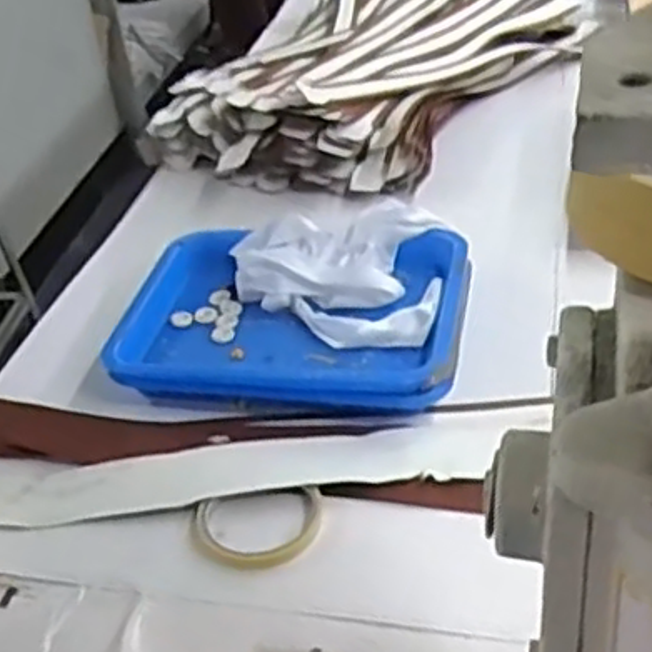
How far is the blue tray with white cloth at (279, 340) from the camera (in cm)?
84.7
